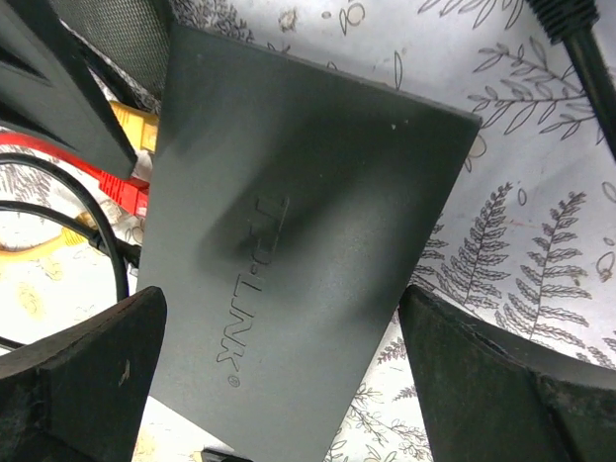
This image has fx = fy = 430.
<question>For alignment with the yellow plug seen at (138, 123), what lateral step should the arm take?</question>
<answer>5.5 centimetres to the left.</answer>
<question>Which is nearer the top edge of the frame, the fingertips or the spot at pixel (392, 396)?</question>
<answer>The fingertips.</answer>
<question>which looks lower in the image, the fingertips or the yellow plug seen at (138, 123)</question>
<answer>The fingertips.</answer>
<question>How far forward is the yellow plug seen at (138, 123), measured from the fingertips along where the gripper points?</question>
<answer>5.9 centimetres.</answer>
